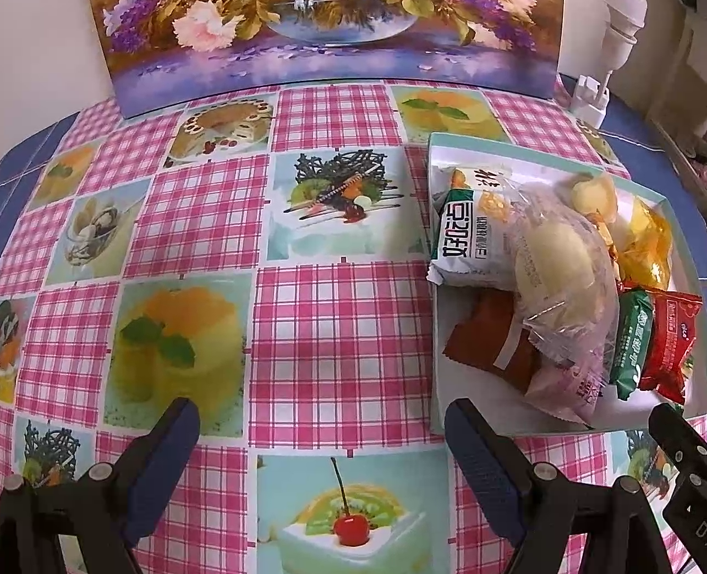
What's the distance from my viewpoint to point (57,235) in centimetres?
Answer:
26.5 cm.
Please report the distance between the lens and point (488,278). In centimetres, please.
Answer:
18.5 cm.
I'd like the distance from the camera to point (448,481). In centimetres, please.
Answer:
17.0 cm.
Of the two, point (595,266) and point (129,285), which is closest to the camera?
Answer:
Point (595,266).
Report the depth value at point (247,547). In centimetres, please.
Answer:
14.9 cm.
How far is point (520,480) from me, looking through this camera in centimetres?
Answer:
6.5 cm.
